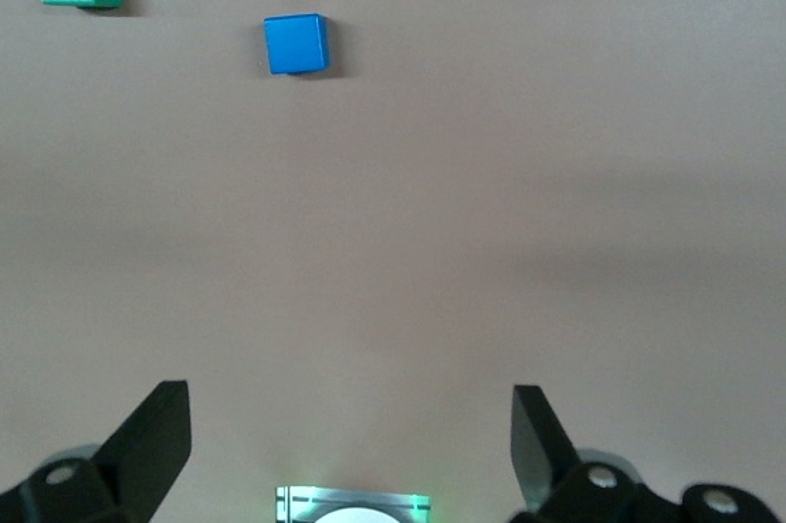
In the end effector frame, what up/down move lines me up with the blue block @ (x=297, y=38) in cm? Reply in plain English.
About 16.2 cm up.
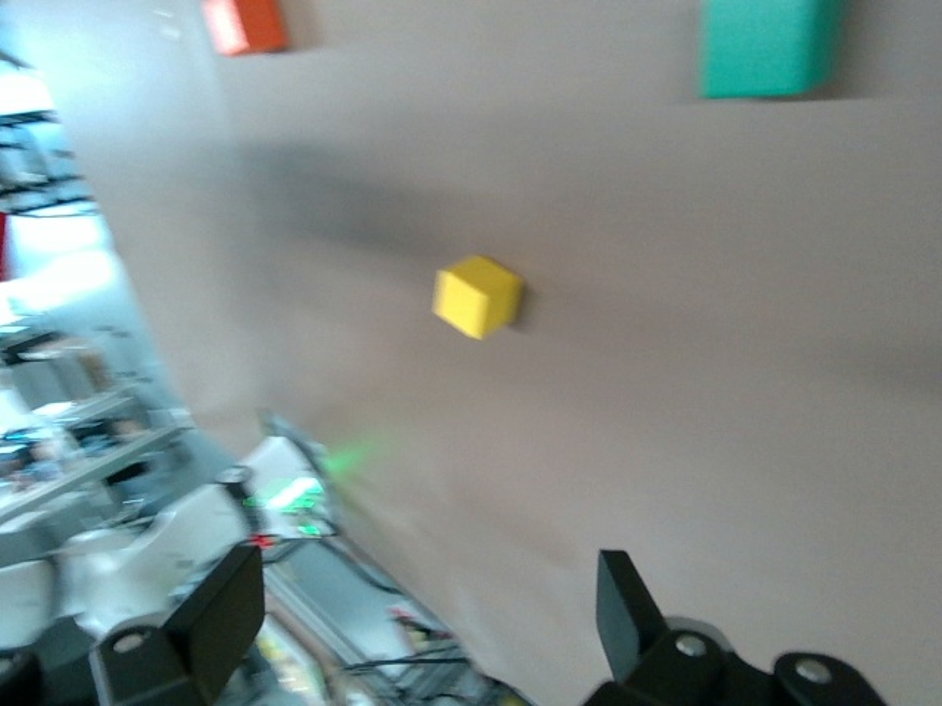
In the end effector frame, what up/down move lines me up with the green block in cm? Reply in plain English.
About 19.2 cm up.
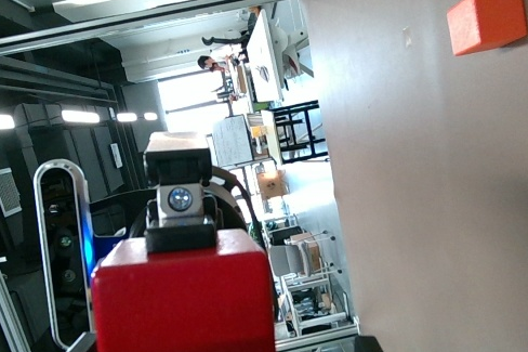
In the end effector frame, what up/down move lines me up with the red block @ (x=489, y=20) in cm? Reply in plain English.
About 19.4 cm up.
